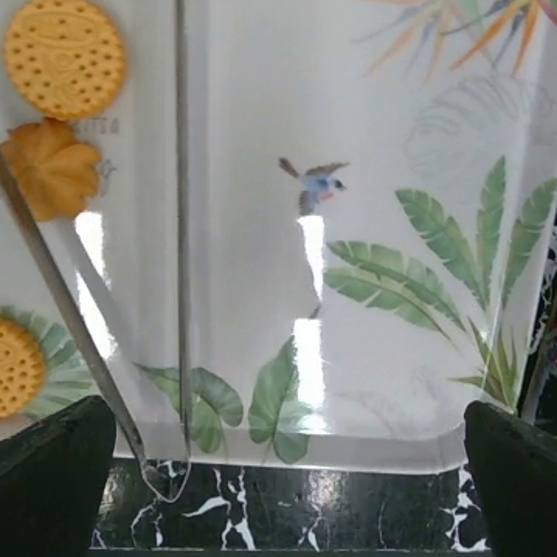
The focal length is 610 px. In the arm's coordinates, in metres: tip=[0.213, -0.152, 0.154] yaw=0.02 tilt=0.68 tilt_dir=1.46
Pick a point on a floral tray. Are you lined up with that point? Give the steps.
Floral tray: at (422, 188)
Going straight down, the gripper lands at: (263, 317)
Offset right in the image ≈ 0.073 m
Offset up in the image ≈ 0.061 m
Image right, in the arm's axes = (cos(yaw), sin(yaw)) = (cos(0.02), sin(0.02)) = (1.000, 0.020)
Image up, in the arm's axes = (-sin(yaw), cos(yaw)) = (-0.020, 1.000)
Move = offset right * image right + offset up * image up = 0.073 * (1.000, 0.020) + 0.061 * (-0.020, 1.000) = (0.072, 0.062) m
Target = tip + move = (0.213, -0.152) + (0.072, 0.062) = (0.285, -0.090) m
Length of the move = sqrt(0.072^2 + 0.062^2) = 0.095 m
Lined up (within 0.02 m)? 0.095 >= 0.02, so no
